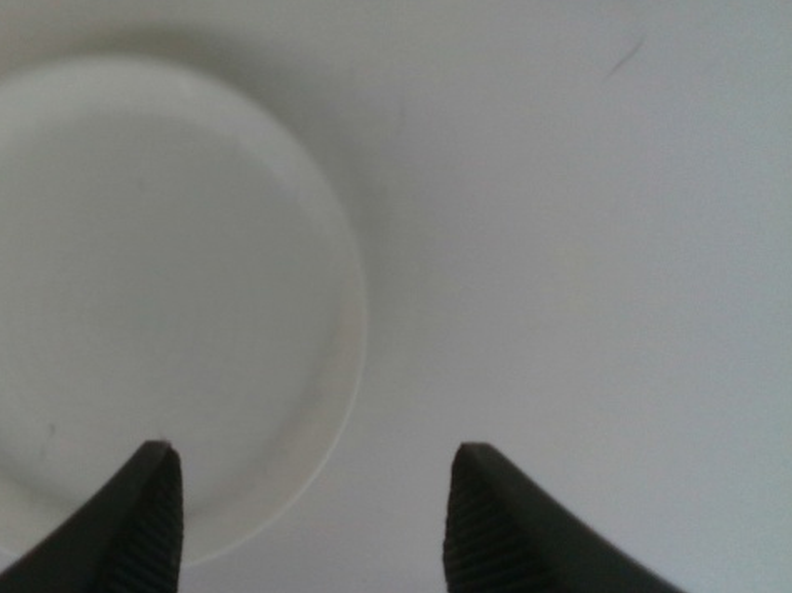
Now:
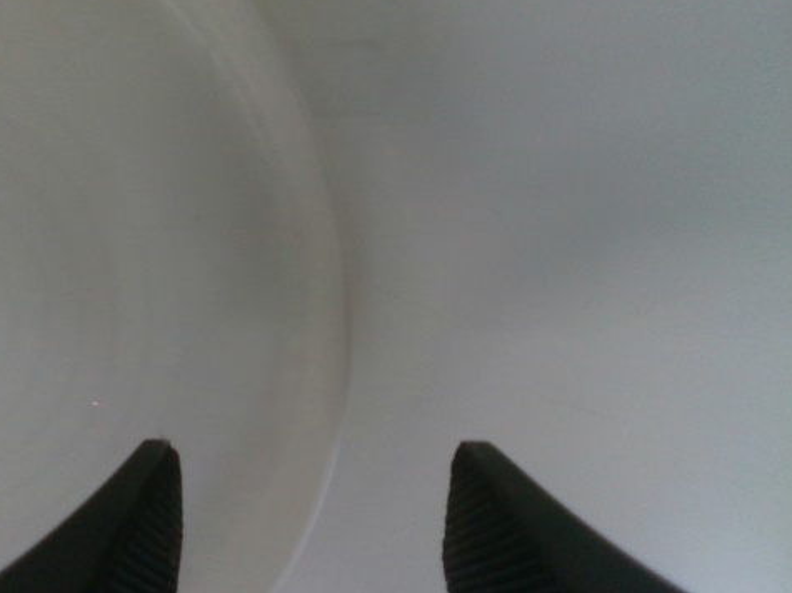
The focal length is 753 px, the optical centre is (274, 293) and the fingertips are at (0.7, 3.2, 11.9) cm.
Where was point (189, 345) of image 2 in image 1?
[275, 345]
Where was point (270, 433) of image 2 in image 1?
[317, 401]
